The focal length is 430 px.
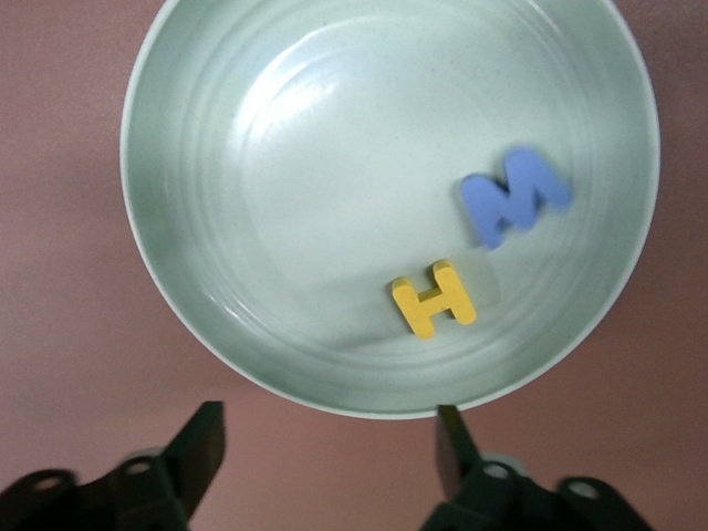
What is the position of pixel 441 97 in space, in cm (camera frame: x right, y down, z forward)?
(3.2, -6.6, 16.4)

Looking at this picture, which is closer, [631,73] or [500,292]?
[631,73]

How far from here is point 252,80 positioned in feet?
0.551

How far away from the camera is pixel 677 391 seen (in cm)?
21.1

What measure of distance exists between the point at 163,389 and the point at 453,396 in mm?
171

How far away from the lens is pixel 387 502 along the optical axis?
27.4 centimetres

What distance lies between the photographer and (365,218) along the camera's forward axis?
0.618 feet

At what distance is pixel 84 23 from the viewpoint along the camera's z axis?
0.567 feet

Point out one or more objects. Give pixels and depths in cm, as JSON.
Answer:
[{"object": "green plate", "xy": [222, 266], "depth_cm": 20.2}]

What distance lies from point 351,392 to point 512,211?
11.4 cm

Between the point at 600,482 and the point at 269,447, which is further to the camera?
the point at 269,447

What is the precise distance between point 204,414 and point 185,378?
11.9cm

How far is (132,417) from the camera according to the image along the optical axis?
26.9cm

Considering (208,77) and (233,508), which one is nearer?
(208,77)

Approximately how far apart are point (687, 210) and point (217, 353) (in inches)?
8.32

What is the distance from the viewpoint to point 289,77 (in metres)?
0.167

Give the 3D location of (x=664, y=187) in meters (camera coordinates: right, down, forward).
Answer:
(0.124, -0.033, 0.172)

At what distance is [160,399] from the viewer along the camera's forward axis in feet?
0.850
